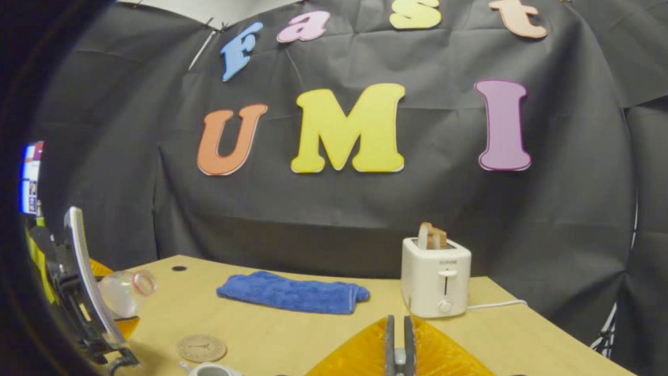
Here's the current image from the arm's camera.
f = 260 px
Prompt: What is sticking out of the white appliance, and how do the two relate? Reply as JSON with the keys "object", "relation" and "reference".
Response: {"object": "bread slices", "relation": "in", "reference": "white toaster"}

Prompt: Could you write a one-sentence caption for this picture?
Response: Colourful letters spelling "Fast UMI" hang on a black backdrop behind a table set with kitchen items.

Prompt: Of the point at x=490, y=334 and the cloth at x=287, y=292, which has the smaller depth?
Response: point at x=490, y=334

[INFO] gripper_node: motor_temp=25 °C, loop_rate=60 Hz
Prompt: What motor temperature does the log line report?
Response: 25 °C

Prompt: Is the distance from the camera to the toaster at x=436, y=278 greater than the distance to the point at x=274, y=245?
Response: no

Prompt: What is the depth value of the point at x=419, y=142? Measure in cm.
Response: 68.0

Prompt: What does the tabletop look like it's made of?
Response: Light wood or wood laminate

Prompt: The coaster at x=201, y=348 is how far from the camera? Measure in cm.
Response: 31.8

